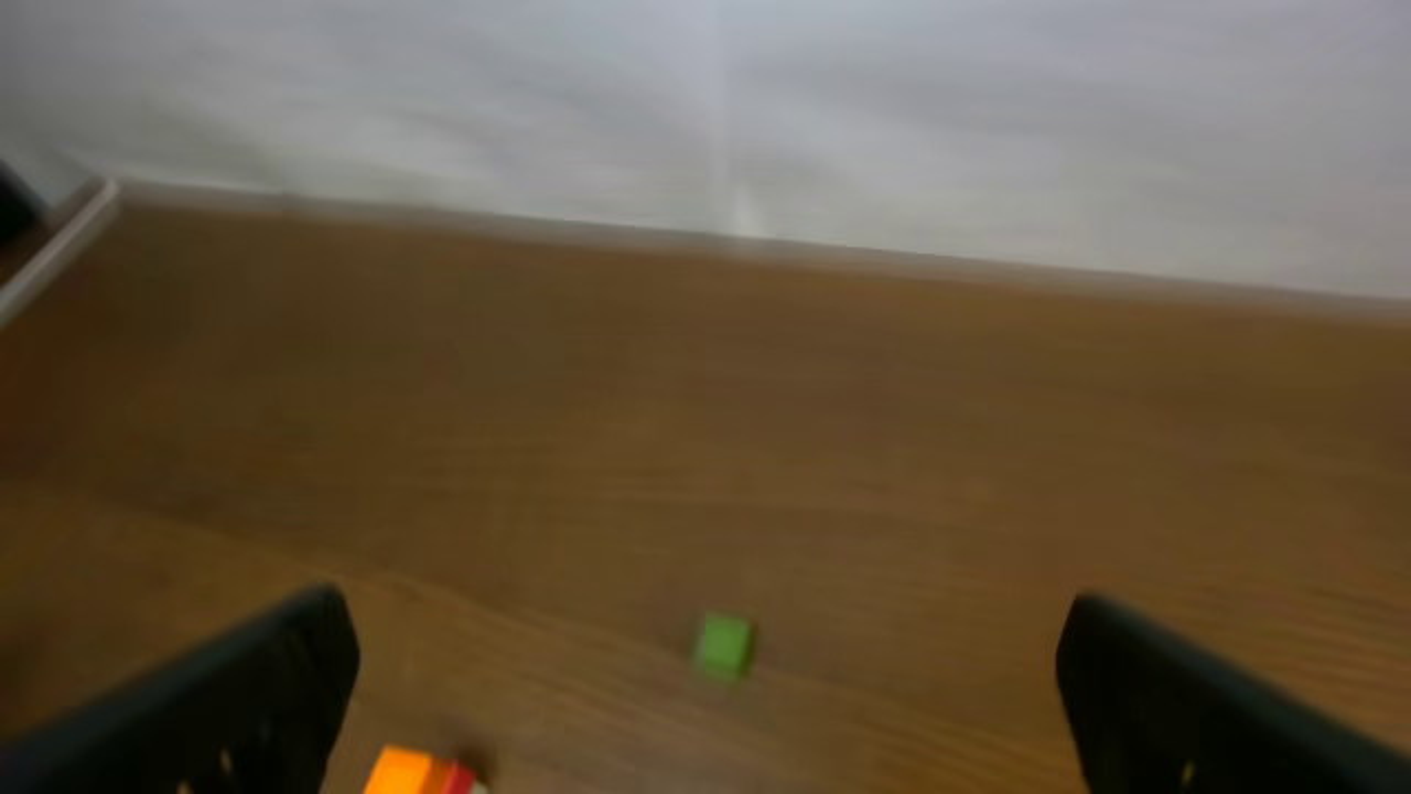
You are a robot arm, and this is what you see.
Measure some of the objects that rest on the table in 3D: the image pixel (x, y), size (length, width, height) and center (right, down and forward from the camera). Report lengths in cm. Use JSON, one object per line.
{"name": "green cube", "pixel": [724, 642], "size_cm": [3.0, 2.5, 2.6], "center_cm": [1.0, 14.7, 42.2]}

